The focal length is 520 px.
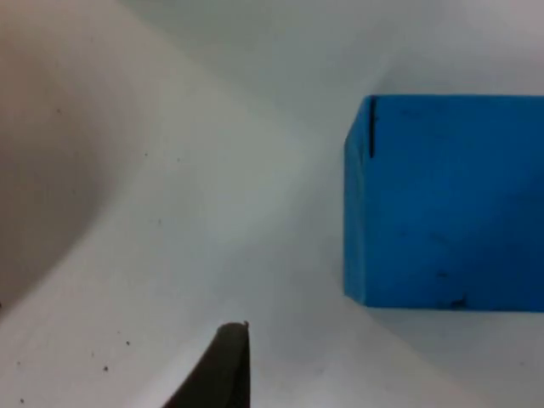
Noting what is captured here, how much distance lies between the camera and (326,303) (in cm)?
16.5

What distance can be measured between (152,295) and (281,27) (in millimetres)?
98

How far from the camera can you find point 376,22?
0.173m

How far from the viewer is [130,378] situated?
16.4 cm

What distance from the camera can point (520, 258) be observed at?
0.115 m

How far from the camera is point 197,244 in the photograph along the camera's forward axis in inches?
6.61

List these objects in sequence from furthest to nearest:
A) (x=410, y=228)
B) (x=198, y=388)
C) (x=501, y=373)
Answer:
1. (x=501, y=373)
2. (x=410, y=228)
3. (x=198, y=388)

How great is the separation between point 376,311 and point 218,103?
85 millimetres

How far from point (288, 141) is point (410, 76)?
1.79 inches

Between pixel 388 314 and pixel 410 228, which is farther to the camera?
pixel 388 314

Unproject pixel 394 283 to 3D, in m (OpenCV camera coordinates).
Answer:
(0.028, 0.014, 0.116)

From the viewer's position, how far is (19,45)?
17.6cm

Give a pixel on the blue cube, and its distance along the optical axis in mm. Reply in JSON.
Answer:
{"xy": [446, 200], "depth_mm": 117}

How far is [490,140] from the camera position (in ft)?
0.386

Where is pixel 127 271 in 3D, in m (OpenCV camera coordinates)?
(-0.046, 0.017, 0.168)

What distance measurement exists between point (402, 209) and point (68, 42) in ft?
0.417

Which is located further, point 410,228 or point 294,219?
point 294,219

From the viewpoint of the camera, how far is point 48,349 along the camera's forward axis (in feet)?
0.544
